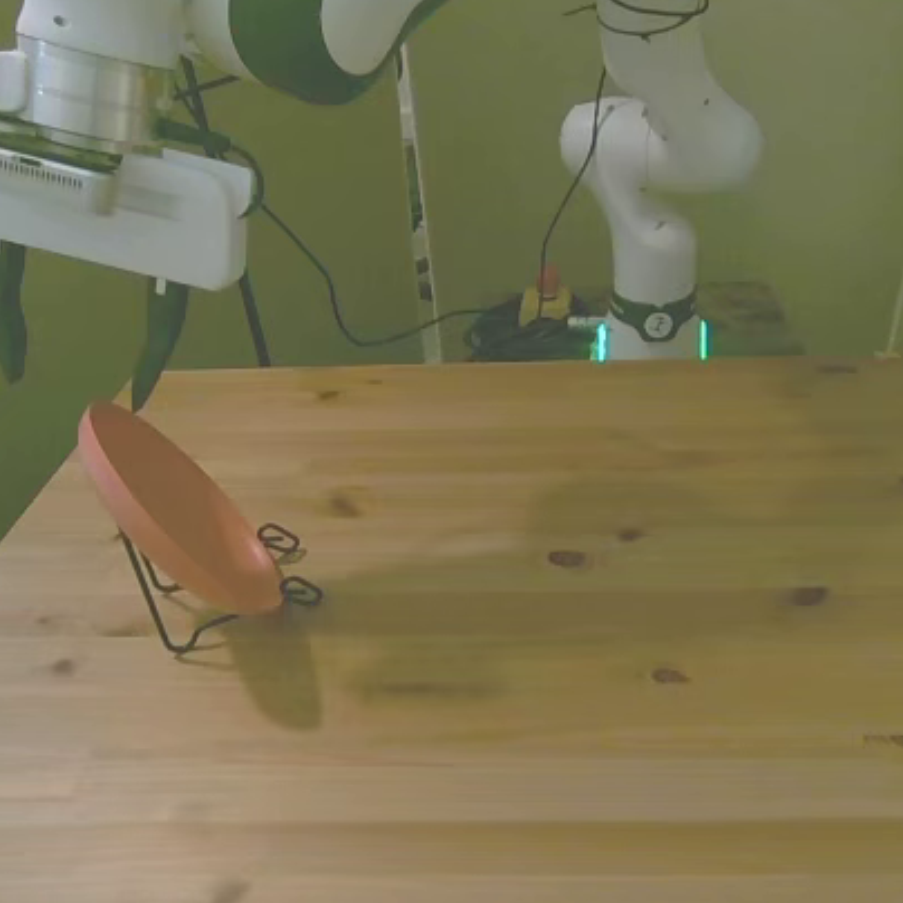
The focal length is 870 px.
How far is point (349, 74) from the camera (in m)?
0.521
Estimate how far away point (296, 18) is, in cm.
48.8
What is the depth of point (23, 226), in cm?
54.6
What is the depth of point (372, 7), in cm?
51.0
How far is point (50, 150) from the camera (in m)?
0.517
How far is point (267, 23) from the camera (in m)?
0.490
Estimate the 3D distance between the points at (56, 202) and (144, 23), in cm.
12.3
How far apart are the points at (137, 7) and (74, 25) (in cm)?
3.5
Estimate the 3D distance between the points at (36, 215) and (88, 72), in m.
0.103
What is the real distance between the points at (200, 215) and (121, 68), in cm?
9.0
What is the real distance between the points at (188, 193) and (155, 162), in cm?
2.6
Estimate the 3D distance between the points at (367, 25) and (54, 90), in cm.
18.0
